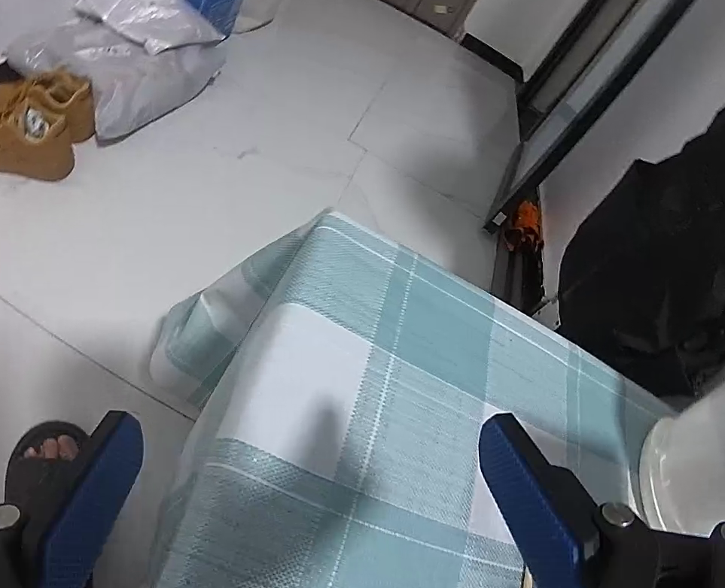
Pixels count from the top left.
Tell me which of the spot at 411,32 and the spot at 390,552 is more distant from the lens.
the spot at 411,32
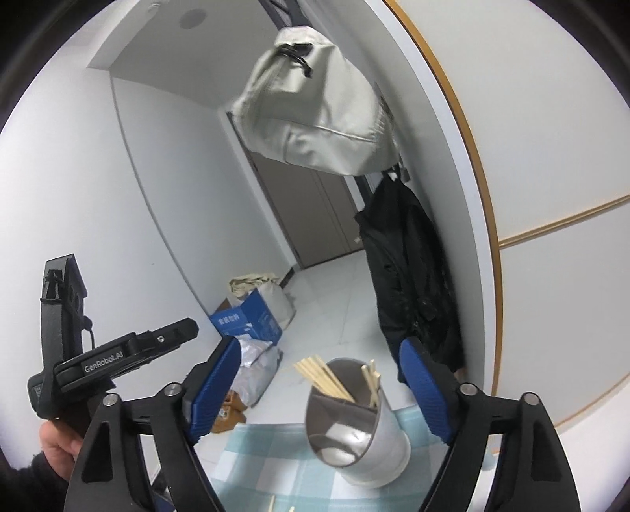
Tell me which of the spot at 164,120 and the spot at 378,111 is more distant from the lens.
the spot at 164,120
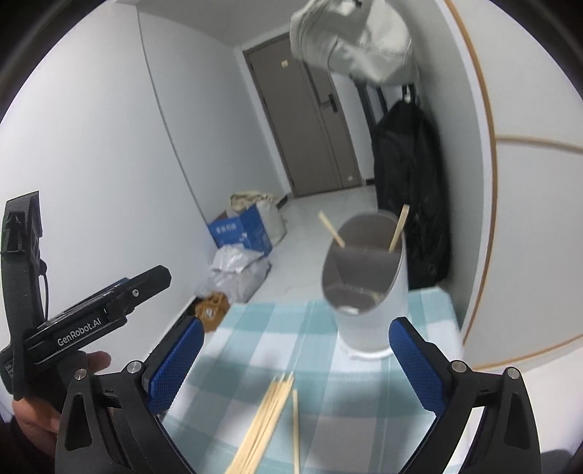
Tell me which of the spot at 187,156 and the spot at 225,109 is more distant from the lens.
the spot at 225,109
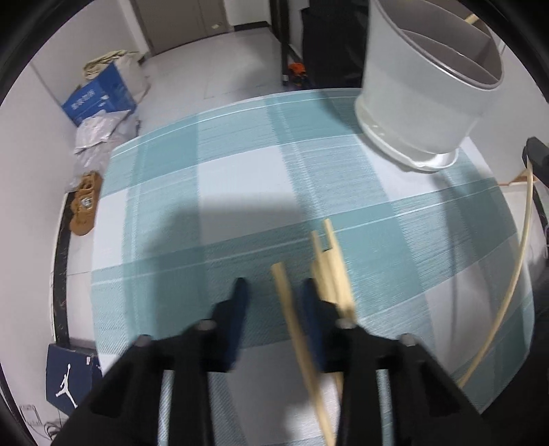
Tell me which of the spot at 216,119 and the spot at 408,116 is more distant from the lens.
the spot at 216,119
